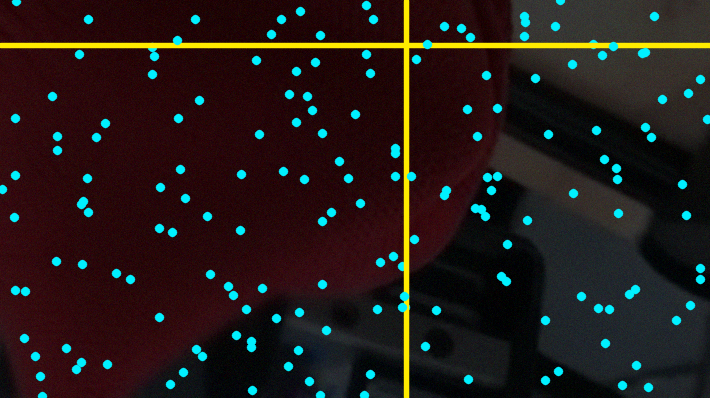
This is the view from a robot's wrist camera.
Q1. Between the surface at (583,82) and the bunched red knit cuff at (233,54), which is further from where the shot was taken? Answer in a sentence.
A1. The surface at (583,82) is farther.

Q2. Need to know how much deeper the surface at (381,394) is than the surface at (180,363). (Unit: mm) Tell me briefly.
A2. 33mm, approximately.

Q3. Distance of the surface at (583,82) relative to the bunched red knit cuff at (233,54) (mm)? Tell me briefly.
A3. Close to 575mm.

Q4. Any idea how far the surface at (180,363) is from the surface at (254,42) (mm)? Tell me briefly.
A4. roughly 84mm

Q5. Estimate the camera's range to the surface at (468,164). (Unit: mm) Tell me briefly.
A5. 84mm.

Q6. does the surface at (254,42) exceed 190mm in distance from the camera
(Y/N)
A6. N

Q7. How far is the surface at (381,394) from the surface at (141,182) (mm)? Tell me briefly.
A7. Around 113mm, point to point.

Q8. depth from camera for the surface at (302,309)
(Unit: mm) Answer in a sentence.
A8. That's 165mm.

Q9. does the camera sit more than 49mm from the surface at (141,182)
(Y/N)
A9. Y

